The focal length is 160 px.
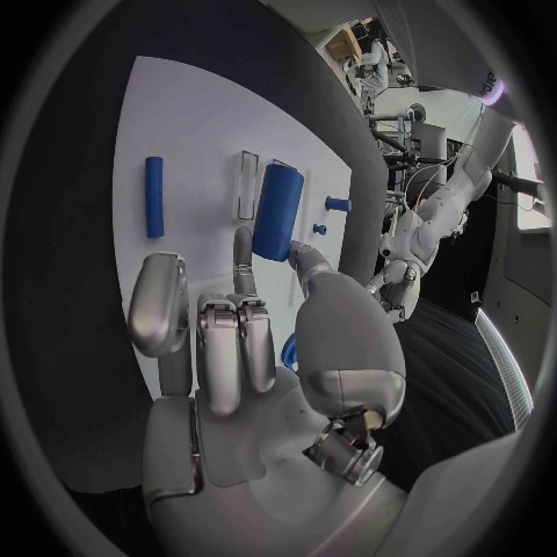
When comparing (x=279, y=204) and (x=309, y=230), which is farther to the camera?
(x=309, y=230)

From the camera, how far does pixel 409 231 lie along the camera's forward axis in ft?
0.979

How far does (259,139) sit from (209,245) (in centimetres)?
11.0

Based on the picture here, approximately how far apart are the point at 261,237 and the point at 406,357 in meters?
1.149

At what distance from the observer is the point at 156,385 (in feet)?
0.422

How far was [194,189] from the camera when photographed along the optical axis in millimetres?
123

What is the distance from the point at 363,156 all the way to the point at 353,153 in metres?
0.078

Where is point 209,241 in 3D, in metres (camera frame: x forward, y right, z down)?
(0.146, -0.066, -0.029)

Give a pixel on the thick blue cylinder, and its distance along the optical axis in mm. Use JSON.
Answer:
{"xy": [277, 211], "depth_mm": 114}

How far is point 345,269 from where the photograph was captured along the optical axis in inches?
15.31

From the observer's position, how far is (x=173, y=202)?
0.113 metres

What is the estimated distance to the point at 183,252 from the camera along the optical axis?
13.1 centimetres

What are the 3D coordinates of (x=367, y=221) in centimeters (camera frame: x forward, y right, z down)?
(43.9, 29.7, -14.8)

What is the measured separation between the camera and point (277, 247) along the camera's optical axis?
0.120 m

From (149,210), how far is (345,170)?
0.340 m

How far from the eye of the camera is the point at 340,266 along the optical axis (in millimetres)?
360

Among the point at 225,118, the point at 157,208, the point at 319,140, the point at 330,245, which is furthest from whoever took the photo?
the point at 330,245

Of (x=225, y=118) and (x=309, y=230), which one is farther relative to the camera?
(x=309, y=230)
